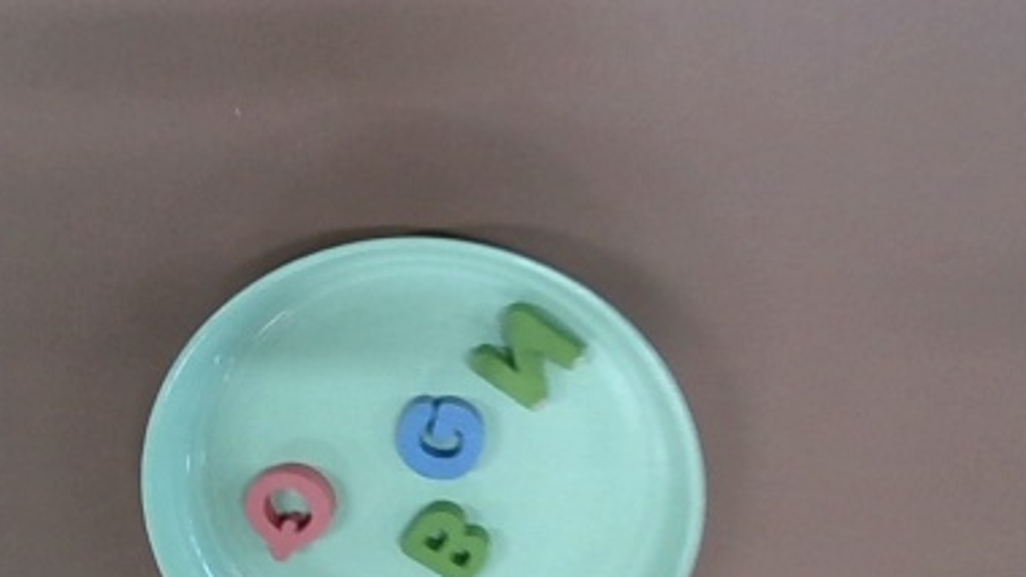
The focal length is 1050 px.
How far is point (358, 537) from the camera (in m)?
0.399
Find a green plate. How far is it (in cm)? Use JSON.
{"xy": [299, 375], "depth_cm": 38.0}
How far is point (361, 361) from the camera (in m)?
0.378
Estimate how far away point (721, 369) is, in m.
0.382
